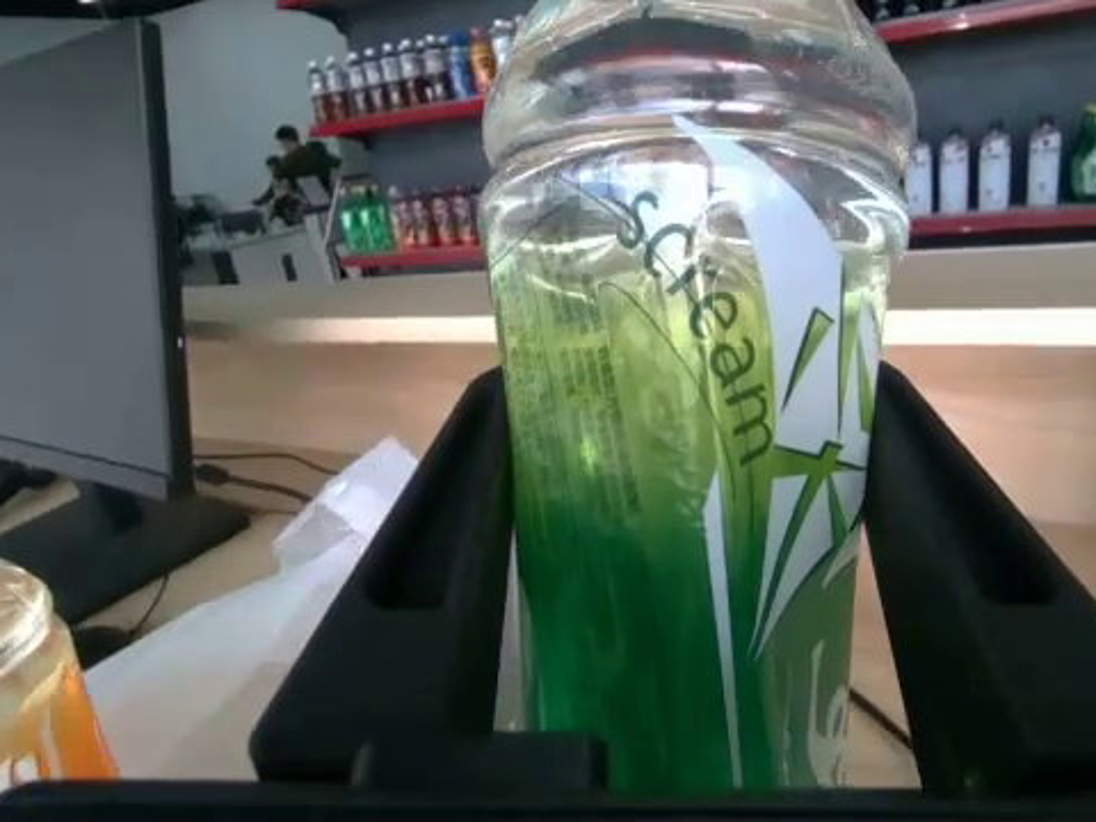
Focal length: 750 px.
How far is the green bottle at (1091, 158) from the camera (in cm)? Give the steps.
True span ≈ 20.8 cm
Endpoints: (1091, 103), (1091, 199)
Span in the image = 199 - 103 = 96 px
Depth = focal length × true span / span in the image = 750 × 20.8 / 96 = 162.5 cm
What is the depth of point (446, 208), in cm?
213.2
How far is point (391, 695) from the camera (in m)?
0.07
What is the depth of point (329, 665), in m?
0.07
